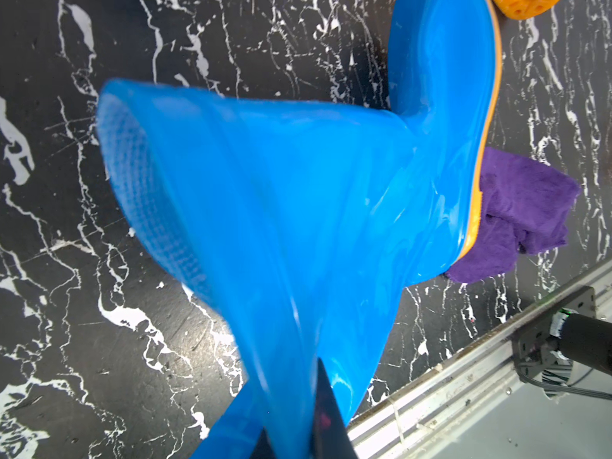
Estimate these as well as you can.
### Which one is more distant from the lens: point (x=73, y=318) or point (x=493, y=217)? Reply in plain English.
The farther one is point (x=493, y=217).

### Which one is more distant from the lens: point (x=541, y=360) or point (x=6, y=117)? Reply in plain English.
The farther one is point (x=541, y=360).

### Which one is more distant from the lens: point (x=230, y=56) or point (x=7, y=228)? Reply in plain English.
The farther one is point (x=230, y=56).

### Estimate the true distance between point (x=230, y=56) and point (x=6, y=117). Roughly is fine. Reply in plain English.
I'd say 15cm.

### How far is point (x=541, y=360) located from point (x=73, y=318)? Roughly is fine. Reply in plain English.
Best guess: 54cm.

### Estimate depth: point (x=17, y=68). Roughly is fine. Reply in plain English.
The camera is 16cm from point (x=17, y=68).

